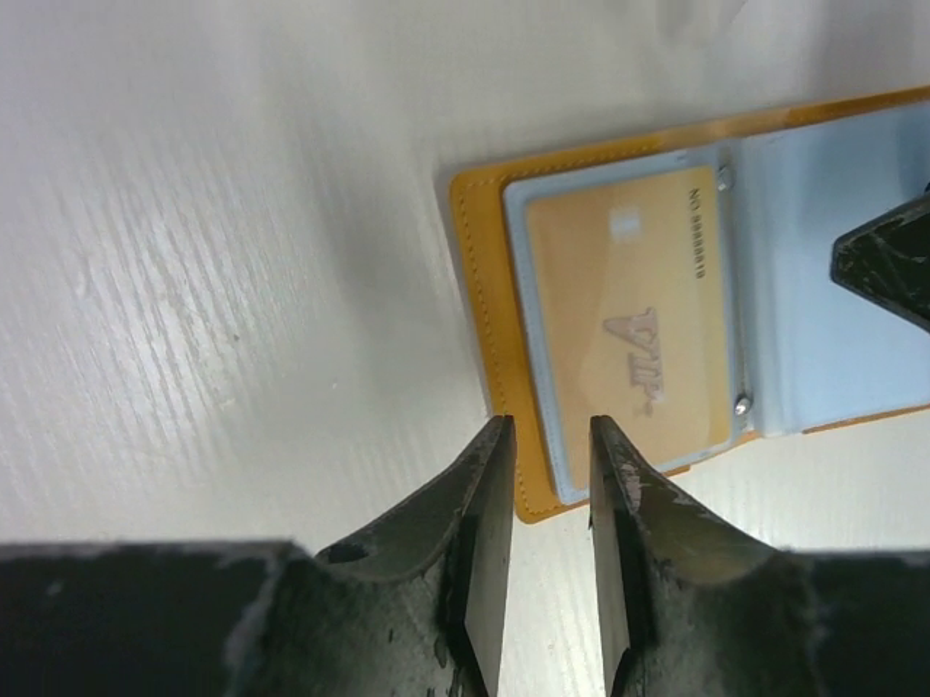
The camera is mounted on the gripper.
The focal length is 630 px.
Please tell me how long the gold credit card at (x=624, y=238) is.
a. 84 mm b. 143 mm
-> a.
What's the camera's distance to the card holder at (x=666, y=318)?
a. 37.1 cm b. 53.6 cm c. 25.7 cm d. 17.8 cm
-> d.
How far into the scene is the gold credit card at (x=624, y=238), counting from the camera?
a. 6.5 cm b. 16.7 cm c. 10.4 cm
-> b.
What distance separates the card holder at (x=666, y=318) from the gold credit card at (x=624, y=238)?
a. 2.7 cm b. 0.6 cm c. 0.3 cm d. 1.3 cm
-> a.
